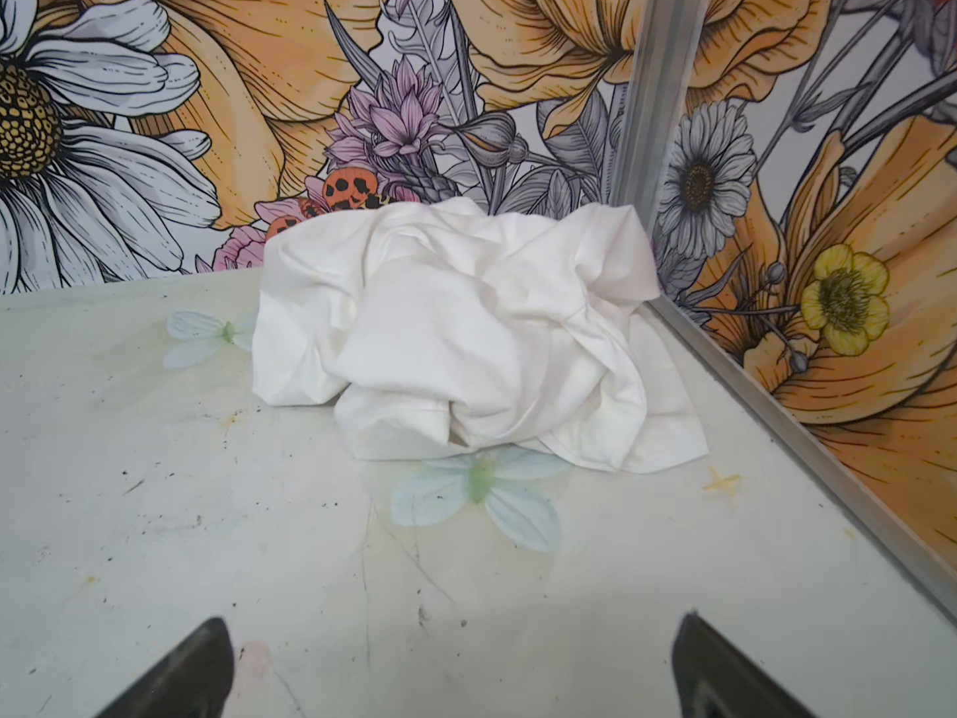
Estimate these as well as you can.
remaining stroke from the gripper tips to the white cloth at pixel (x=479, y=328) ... 5.1 inches.
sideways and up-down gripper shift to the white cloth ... 0.6 inches right and 0.7 inches up.
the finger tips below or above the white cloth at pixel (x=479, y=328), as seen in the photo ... Below.
